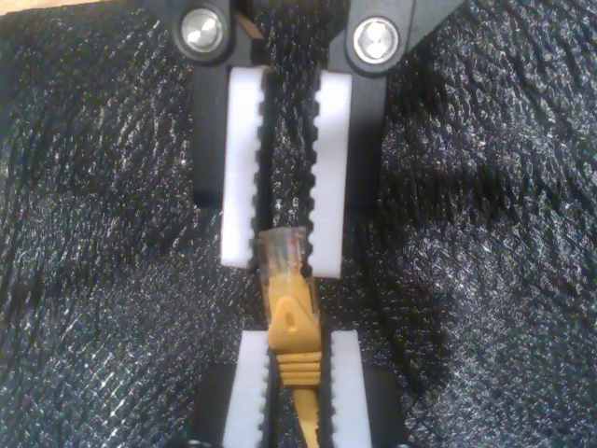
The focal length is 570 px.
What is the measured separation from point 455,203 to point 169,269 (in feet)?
0.631

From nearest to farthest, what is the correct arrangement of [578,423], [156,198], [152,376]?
1. [152,376]
2. [578,423]
3. [156,198]

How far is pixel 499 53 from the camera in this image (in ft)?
1.202

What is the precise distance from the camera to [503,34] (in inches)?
14.50

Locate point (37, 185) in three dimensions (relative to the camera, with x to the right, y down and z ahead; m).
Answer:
(-0.189, -0.026, 0.405)

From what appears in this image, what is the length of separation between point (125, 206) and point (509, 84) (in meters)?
0.266

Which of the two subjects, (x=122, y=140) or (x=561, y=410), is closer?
(x=561, y=410)

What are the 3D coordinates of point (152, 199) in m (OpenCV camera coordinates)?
(-0.104, -0.016, 0.389)

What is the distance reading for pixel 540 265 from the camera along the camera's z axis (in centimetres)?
34.8

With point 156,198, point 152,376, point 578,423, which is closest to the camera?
point 152,376

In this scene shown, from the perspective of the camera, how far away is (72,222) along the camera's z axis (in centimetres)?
39.8

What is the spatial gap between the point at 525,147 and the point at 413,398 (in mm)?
169

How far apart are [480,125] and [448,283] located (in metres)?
0.102

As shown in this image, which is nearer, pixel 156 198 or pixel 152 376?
pixel 152 376

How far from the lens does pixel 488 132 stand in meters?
0.361

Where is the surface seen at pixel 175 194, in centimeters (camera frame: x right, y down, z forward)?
(-8.8, -1.9, 38.6)

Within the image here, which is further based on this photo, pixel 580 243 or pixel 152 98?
pixel 152 98

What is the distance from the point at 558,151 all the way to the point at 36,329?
363 mm

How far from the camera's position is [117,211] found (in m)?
0.393

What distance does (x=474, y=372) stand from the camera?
0.345 metres

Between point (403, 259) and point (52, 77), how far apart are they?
0.919ft

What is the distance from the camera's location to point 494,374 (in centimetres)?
34.3

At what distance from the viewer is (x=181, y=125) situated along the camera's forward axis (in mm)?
390
